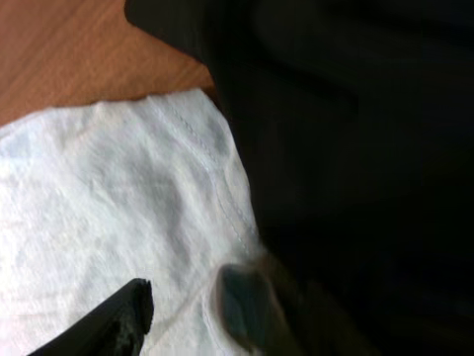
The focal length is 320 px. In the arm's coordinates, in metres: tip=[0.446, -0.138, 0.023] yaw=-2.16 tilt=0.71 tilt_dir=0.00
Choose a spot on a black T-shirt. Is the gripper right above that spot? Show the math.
Black T-shirt: at (391, 148)
Where the gripper would land: (262, 280)
Gap right in the image ≈ 0.046 m
Gap up in the image ≈ 0.045 m
Image right, in the arm's axes = (cos(yaw), sin(yaw)) = (cos(-2.16), sin(-2.16)) = (-0.556, -0.831)
Image up, in the arm's axes = (-sin(yaw), cos(yaw)) = (0.831, -0.556)
Move = gap right * image right + gap up * image up = 0.046 * (-0.556, -0.831) + 0.045 * (0.831, -0.556) = (0.012, -0.063) m
Goal = tip + move = (0.446, -0.138) + (0.012, -0.063) = (0.458, -0.201) m
Distance to move = sqrt(0.012^2 + (-0.063)^2) = 0.064 m
Lined up (within 0.02 m)? 0.064 >= 0.02, so no
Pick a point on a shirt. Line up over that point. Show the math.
Shirt: at (95, 207)
Where the gripper would land: (262, 280)
Gap right in the image ≈ -0.097 m
Gap up in the image ≈ 0.029 m
Image right, in the arm's axes = (cos(yaw), sin(yaw)) = (cos(-2.16), sin(-2.16)) = (-0.556, -0.831)
Image up, in the arm's axes = (-sin(yaw), cos(yaw)) = (0.831, -0.556)
Move = gap right * image right + gap up * image up = -0.097 * (-0.556, -0.831) + 0.029 * (0.831, -0.556) = (0.078, 0.064) m
Goal = tip + move = (0.446, -0.138) + (0.078, 0.064) = (0.524, -0.074) m
Distance to move = sqrt(0.078^2 + 0.064^2) = 0.101 m
Lined up already (within 0.02 m)? 0.101 >= 0.02, so no
